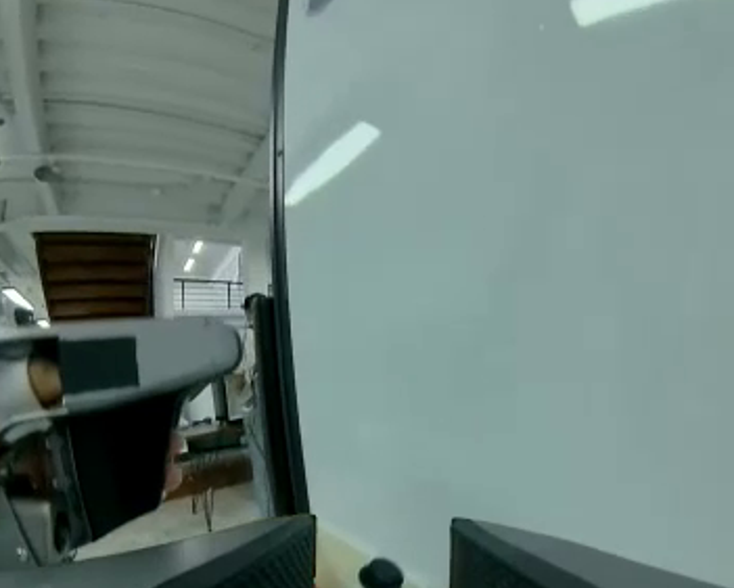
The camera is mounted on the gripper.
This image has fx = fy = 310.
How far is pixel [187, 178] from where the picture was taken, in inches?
101.8 inches.
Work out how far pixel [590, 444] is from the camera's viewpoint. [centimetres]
7.3 centimetres, roughly.
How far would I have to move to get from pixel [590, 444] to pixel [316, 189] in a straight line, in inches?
Just about 7.5 inches.
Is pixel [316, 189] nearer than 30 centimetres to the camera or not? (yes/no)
yes
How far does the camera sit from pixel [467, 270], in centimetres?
About 11.4 centimetres.
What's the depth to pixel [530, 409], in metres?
Roughly 0.090 metres from the viewpoint.
